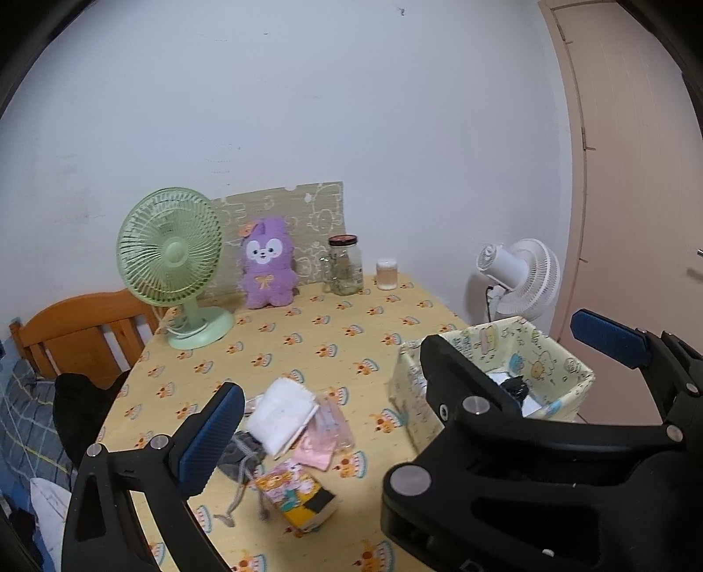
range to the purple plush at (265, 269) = 62 centimeters
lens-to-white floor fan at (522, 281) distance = 73 centimeters
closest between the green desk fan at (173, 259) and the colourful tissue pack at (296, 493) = the colourful tissue pack
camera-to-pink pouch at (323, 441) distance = 27 centimeters
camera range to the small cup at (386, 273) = 69 centimeters
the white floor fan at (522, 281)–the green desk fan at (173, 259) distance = 90 centimeters
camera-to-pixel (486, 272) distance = 75 centimeters
